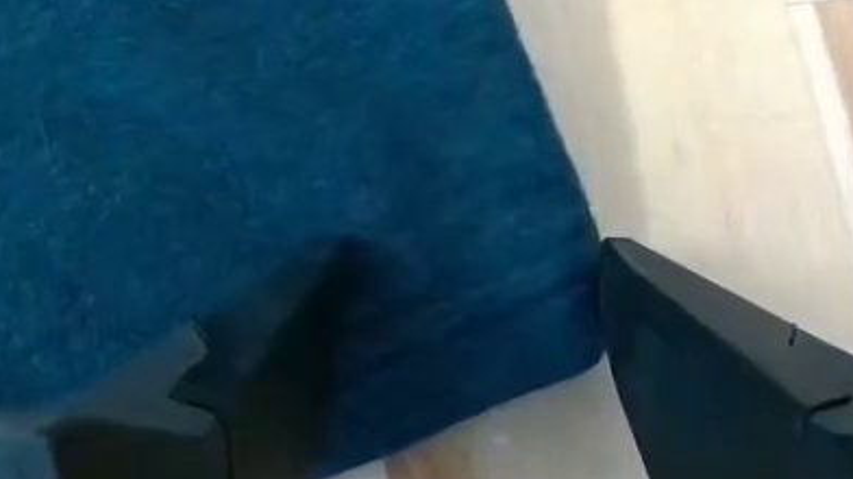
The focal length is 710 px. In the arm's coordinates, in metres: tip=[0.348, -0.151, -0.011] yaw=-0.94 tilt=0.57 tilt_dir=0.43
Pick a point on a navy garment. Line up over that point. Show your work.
Navy garment: at (116, 48)
Going straight down, the gripper lands at: (479, 274)
Gap right in the picture ≈ -0.057 m
Gap up in the picture ≈ 0.034 m
Picture right, in the arm's axes = (cos(yaw), sin(yaw)) = (cos(-0.94), sin(-0.94)) = (0.590, -0.808)
Picture up, in the arm's axes = (-sin(yaw), cos(yaw)) = (0.808, 0.590)
Move = gap right × picture right + gap up × picture up = -0.057 × (0.590, -0.808) + 0.034 × (0.808, 0.590) = (-0.006, 0.066) m
Target = tip + move = (0.348, -0.151) + (-0.006, 0.066) = (0.342, -0.085) m
Distance to move = √((-0.006)² + 0.066²) = 0.066 m
Lined up already (within 0.02 m)? 0.066 ≥ 0.02, so no
